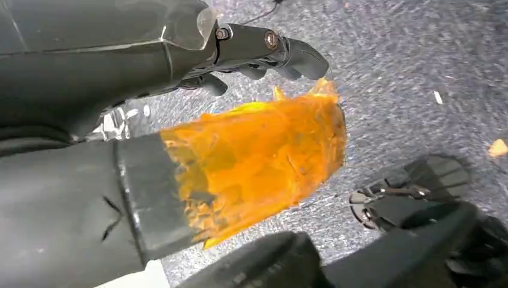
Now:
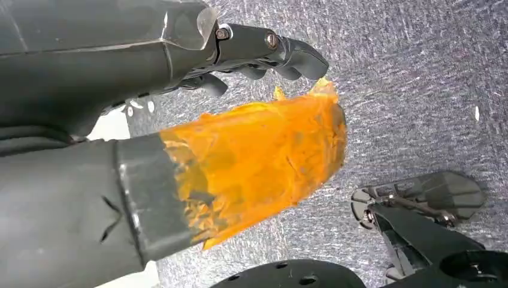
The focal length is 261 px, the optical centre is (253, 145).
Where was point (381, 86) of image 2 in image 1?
[350, 91]
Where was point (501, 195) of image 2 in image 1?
[483, 168]
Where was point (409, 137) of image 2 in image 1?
[387, 132]
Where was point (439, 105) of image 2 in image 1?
[404, 98]
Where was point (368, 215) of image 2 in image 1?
[366, 213]
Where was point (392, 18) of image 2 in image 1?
[345, 32]
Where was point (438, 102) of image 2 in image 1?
[403, 95]
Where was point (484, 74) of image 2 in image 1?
[433, 62]
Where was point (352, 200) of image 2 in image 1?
[351, 203]
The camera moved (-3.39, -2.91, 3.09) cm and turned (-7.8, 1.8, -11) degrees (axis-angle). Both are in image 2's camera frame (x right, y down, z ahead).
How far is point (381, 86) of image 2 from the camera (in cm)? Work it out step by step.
Match in image 1: (350, 91)
Lens distortion: small
With the camera's turn undone = (350, 91) rotated by (7.8, -1.8, 11) degrees = (356, 73)
Parallax in x = 356 - 381 = -25 px
Pixels from centre = 356 - 253 = 103 px
Depth = (focal length * move right - pixels from centre * move ahead) / parallax = (261 * (-3.39) - 103 * 3.09) / (-25) = (-884.79 - 318.27) / (-25) = -1203.06 / (-25) = 48.1 cm
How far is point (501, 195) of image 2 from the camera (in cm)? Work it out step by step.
Match in image 1: (483, 168)
Lens distortion: small
With the camera's turn undone = (483, 168) rotated by (7.8, -1.8, 11) degrees = (461, 173)
Parallax in x = 461 - 501 = -40 px
Pixels from centre = 461 - 253 = 208 px
Depth = (focal length * move right - pixels from centre * move ahead) / parallax = (261 * (-3.39) - 208 * 3.09) / (-40) = (-884.79 - 642.72) / (-40) = -1527.51 / (-40) = 38.2 cm
